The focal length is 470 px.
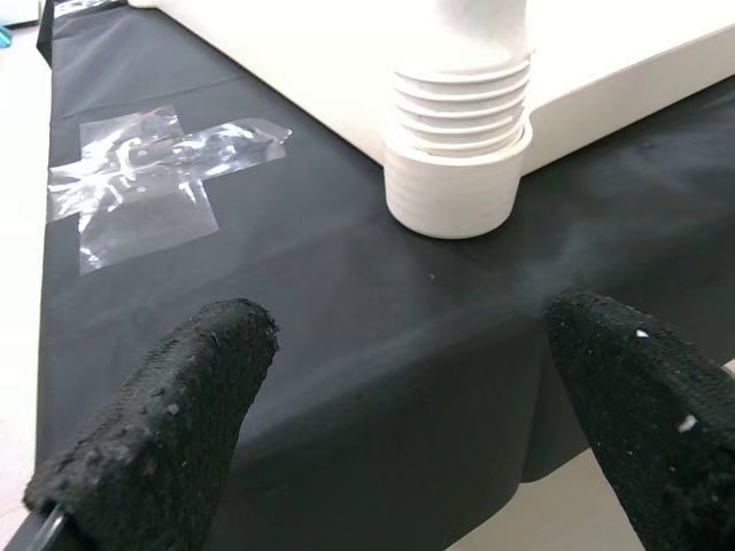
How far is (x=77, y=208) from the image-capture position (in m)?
0.213

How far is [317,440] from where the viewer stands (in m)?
0.136

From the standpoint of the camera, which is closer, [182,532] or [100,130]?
[182,532]

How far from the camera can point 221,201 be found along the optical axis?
210mm

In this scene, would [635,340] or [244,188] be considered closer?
[635,340]

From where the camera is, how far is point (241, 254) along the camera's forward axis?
18.2 centimetres

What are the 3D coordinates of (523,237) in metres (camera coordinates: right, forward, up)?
(0.056, 0.179, 0.014)

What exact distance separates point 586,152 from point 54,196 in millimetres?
254

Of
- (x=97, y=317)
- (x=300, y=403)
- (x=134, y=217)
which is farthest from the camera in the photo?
(x=134, y=217)

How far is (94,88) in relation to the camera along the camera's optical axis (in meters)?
0.321

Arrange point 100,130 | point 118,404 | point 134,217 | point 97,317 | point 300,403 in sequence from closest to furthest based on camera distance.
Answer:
point 118,404 < point 300,403 < point 97,317 < point 134,217 < point 100,130

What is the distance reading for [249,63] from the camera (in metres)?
0.324

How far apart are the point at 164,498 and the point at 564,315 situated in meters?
0.078

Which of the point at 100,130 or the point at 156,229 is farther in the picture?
the point at 100,130

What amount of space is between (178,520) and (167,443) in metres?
0.011

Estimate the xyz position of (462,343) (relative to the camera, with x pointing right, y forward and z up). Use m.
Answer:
(0.028, 0.149, -0.023)

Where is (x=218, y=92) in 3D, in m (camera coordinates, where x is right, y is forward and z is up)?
(-0.102, 0.302, 0.118)

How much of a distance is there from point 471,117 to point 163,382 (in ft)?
0.405

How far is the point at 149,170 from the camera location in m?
0.233

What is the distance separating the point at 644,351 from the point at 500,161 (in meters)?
0.104

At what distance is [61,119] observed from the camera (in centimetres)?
28.6

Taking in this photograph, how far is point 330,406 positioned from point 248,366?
0.169 feet

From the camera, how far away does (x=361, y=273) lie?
17.0 centimetres
